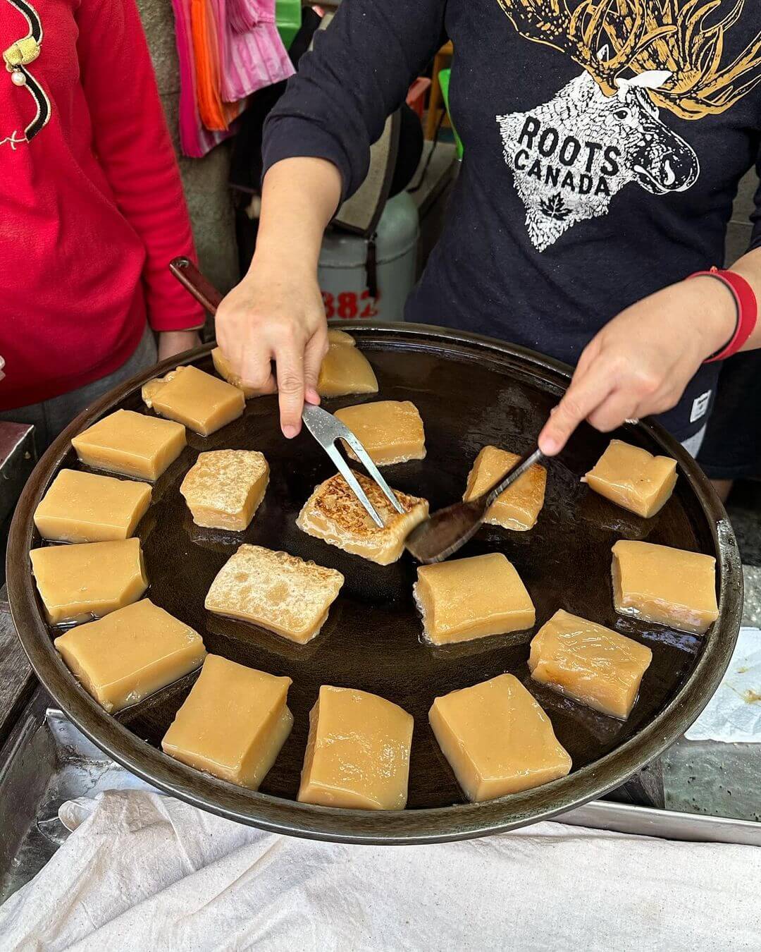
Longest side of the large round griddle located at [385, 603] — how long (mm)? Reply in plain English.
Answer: I'd put the large round griddle located at [385, 603] at 596 mm.
